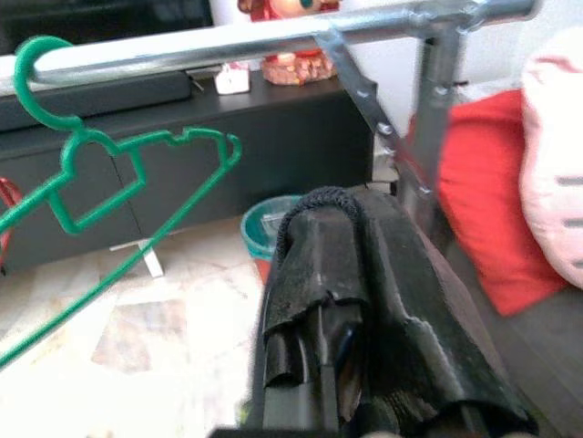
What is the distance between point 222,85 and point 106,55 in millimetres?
894

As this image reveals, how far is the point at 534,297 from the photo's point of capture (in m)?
0.532

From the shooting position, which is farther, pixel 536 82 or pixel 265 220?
pixel 265 220

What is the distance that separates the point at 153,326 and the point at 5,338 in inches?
17.63

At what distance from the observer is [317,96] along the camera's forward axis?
40.22 inches

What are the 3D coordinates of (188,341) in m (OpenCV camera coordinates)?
(-0.293, 0.359, 1.026)

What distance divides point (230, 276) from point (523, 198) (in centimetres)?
91.9

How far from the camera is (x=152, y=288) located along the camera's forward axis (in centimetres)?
121.2

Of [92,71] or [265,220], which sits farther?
[265,220]

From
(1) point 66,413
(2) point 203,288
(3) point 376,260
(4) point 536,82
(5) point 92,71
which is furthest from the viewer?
(2) point 203,288

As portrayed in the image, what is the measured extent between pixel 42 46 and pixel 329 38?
7.42 inches

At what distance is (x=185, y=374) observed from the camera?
0.942m

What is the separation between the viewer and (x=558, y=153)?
43.9cm

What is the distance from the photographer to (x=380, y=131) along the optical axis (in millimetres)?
332

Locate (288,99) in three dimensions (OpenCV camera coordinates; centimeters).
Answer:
(-1.3, -30.5, 100.1)

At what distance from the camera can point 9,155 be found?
2.807ft

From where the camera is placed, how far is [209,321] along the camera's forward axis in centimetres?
107.5

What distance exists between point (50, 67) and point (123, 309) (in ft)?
3.485

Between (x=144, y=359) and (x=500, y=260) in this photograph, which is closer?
(x=500, y=260)

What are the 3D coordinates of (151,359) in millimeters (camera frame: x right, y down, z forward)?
(-381, 396, 990)

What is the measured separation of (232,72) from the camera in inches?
42.71

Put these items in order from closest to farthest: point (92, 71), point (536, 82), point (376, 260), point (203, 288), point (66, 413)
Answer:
point (376, 260), point (92, 71), point (536, 82), point (66, 413), point (203, 288)

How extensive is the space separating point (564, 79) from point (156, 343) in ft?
3.480
